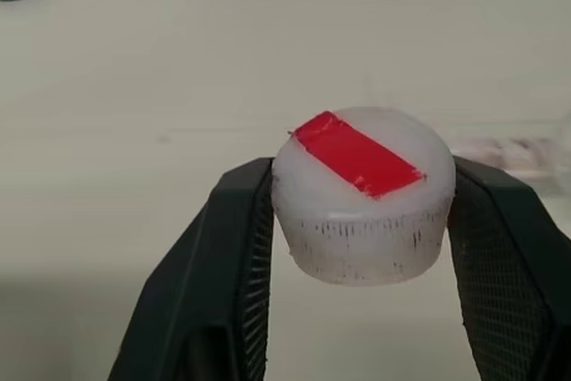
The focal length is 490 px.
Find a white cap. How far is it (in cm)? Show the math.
Position in the image: (343, 232)
Endpoints: (272, 196), (453, 196)
Apparent size = 453 − 272 = 181 px
Actual size ≈ 3.2 cm
Distance from the camera = focal length × actual size / apparent size = 490 × 3.2 / 181 = 8.7 cm
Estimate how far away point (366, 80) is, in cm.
37.9
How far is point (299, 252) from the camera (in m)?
0.089
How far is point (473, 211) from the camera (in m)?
0.081
